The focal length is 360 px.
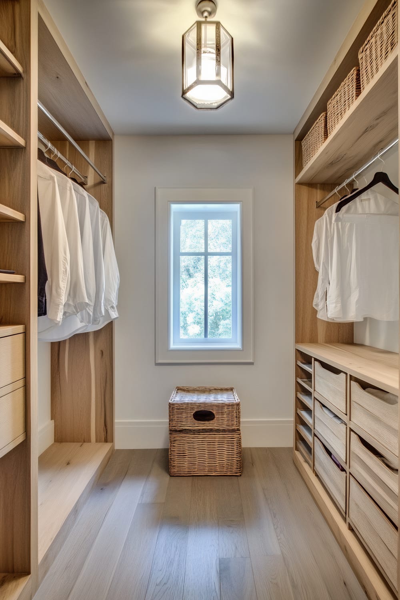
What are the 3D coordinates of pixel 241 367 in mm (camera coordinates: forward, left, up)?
(2773, -322, -524)

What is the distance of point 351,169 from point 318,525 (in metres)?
2.12

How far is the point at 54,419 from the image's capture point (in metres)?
2.66

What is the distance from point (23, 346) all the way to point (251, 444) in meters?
2.00

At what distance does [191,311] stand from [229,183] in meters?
1.07

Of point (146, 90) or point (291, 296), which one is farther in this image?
point (291, 296)

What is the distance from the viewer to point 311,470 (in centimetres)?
222

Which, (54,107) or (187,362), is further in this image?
(187,362)

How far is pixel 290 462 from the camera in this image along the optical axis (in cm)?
252

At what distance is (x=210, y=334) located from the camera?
2.96 m

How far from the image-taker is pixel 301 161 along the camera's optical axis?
2.71 metres

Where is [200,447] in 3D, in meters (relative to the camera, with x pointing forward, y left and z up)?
(2.35, 0.00, -0.97)

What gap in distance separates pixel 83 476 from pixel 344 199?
227cm

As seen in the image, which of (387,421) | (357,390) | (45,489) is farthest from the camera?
(45,489)

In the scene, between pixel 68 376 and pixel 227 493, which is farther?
pixel 68 376

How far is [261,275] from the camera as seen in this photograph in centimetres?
277

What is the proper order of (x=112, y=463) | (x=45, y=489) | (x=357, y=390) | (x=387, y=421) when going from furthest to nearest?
(x=112, y=463) > (x=45, y=489) > (x=357, y=390) > (x=387, y=421)

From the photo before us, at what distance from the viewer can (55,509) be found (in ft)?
5.90

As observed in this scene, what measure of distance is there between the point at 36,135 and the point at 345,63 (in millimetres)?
1544

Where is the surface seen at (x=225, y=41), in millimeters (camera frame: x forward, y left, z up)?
(1521, -107, 1104)

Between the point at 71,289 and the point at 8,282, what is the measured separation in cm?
51

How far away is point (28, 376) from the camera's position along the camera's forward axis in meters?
1.38

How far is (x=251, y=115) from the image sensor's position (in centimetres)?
246
